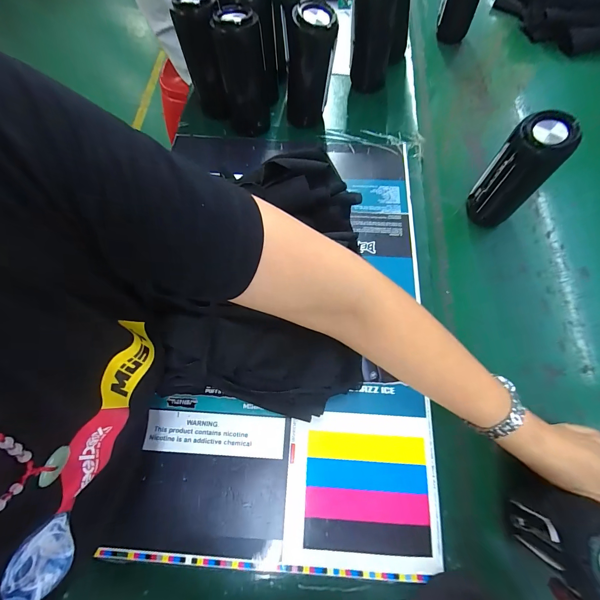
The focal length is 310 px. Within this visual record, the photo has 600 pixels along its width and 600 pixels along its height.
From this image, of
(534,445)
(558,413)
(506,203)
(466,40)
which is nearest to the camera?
(534,445)

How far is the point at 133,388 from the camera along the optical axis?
0.791 ft

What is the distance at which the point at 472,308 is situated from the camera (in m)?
0.406

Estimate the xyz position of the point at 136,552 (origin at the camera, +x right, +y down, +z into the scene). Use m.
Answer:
(-0.160, 0.247, 0.300)

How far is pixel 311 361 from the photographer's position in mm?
295

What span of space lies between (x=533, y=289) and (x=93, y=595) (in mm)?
601

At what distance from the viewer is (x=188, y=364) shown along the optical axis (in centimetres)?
28.9

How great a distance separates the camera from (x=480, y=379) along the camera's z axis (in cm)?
26.4

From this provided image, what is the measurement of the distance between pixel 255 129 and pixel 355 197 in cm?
24.7

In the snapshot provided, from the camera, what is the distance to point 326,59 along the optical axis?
407mm

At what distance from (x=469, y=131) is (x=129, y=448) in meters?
0.680

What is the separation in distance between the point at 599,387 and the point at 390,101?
48.5 centimetres

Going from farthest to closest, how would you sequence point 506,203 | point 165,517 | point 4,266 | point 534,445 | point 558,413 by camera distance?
point 506,203 → point 558,413 → point 165,517 → point 534,445 → point 4,266

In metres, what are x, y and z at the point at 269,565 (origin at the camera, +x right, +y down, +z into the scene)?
(-0.029, 0.257, 0.296)

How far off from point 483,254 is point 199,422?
43.1 cm

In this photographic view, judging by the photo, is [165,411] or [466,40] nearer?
[165,411]

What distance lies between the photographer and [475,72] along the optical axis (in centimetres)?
56.7

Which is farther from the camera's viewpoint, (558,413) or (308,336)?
(558,413)

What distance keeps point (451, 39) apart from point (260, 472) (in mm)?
787

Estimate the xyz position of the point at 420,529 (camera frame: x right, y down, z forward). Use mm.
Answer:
(120, 229, 307)

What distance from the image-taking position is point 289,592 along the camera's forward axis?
291 millimetres

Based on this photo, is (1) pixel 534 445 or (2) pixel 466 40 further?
(2) pixel 466 40

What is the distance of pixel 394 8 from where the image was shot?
0.437 metres
